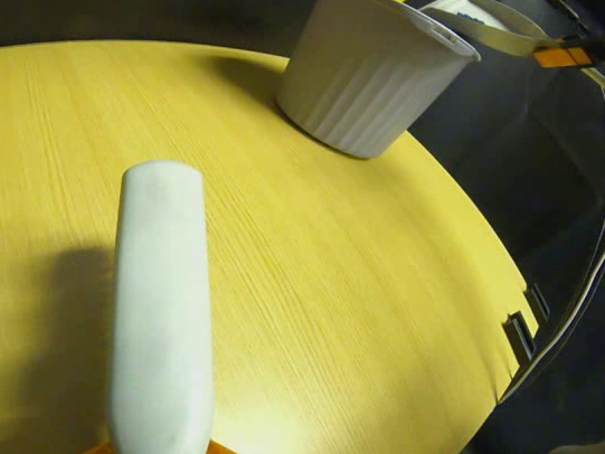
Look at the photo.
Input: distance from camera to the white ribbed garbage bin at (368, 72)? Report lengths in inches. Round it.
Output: 11 in
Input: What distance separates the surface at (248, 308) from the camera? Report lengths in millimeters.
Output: 186 mm
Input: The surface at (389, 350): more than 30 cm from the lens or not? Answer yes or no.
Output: No
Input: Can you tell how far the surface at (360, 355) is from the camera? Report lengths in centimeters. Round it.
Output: 21 cm
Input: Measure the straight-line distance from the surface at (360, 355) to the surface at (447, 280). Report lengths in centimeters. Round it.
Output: 16 cm
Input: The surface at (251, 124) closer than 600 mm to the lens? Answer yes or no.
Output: Yes
